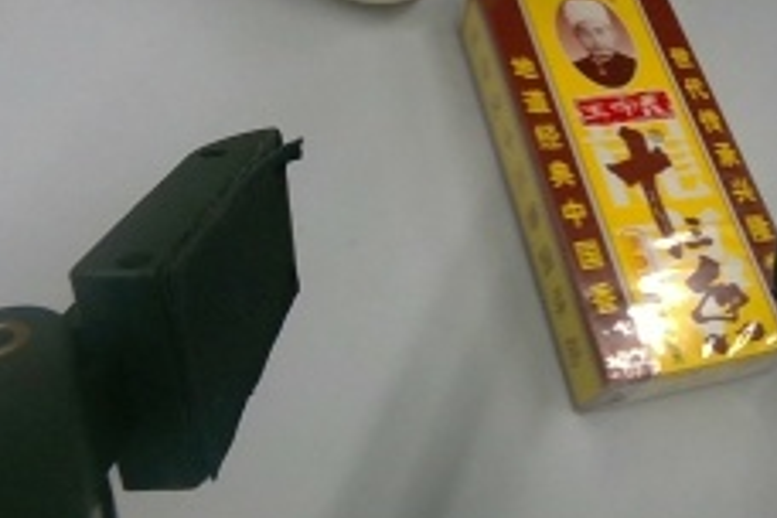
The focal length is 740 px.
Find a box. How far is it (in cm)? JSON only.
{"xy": [649, 230], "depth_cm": 17.9}
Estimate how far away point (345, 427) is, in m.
0.163
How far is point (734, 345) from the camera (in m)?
0.169
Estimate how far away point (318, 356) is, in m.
0.169
